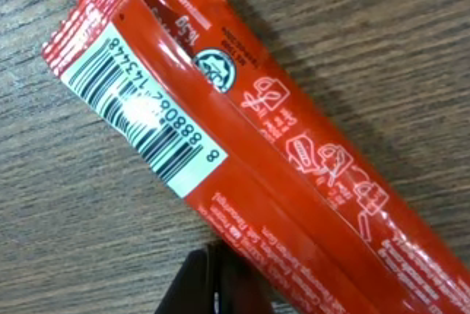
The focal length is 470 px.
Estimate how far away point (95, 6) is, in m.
0.085
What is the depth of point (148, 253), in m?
0.101
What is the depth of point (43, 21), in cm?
9.5
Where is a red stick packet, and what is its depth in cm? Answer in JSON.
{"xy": [229, 133], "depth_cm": 8.3}
